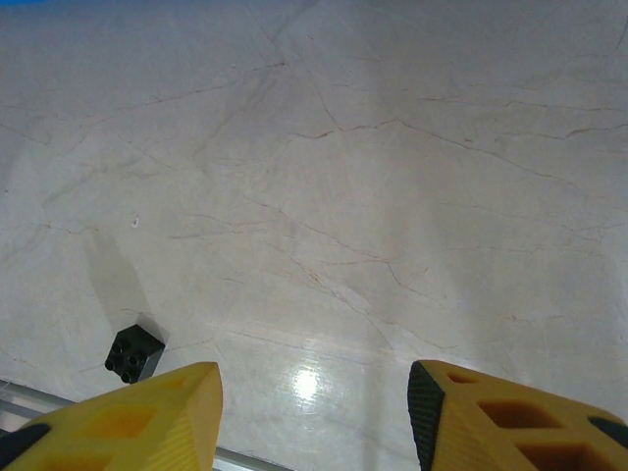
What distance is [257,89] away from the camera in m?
0.25

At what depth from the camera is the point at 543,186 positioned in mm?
211

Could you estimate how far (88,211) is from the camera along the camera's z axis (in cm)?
30.6

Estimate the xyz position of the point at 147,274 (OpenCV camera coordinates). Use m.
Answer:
(-0.124, 0.029, 0.296)

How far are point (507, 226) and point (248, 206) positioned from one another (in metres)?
0.16

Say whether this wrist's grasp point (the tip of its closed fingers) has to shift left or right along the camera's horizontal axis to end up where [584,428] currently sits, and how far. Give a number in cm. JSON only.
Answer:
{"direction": "right", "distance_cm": 4.2}

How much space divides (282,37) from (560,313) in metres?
0.23

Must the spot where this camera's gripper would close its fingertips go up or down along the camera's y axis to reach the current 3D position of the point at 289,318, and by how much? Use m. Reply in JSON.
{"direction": "down", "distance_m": 0.021}

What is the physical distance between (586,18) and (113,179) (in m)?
0.32

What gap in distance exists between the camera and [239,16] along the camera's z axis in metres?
0.25

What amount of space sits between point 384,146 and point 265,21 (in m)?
0.11

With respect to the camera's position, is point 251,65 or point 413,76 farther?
point 251,65

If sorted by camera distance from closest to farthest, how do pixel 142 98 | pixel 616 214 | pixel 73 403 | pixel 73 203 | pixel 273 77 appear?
pixel 616 214 < pixel 273 77 < pixel 142 98 < pixel 73 203 < pixel 73 403

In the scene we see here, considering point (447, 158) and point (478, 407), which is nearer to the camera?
point (478, 407)

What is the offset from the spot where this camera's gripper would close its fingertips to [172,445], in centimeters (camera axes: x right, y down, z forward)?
(-2.4, -0.1, -3.1)

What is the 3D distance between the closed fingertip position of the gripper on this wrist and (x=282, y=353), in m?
0.18

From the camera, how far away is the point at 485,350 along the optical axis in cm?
22.9

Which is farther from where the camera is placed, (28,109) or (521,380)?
(28,109)

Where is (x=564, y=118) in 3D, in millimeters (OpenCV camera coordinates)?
(137, -64, 205)

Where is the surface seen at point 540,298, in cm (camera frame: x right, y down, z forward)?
(13.1, 3.5, 21.7)

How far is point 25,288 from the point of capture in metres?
0.34

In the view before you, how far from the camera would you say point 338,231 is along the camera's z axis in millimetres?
248

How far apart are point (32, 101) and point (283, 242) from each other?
0.24 m

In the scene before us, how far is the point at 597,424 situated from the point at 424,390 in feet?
0.10

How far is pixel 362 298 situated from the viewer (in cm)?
24.8

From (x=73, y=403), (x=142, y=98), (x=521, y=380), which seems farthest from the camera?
(x=73, y=403)

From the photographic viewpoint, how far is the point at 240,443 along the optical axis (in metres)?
0.29
